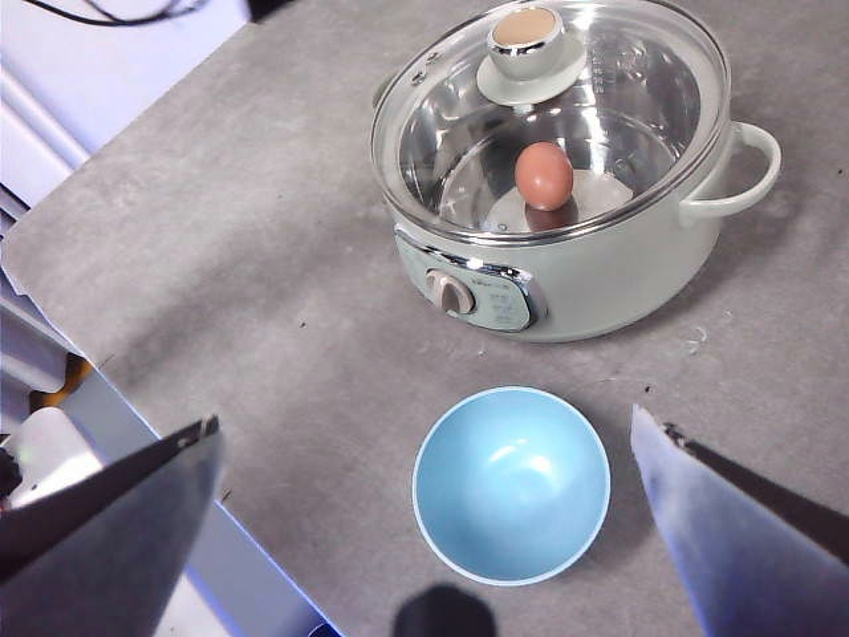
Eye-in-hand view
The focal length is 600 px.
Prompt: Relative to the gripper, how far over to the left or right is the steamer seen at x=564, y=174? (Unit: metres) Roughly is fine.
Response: 0.10 metres to the right

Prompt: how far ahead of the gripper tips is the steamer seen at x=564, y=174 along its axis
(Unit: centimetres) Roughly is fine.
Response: 33 centimetres

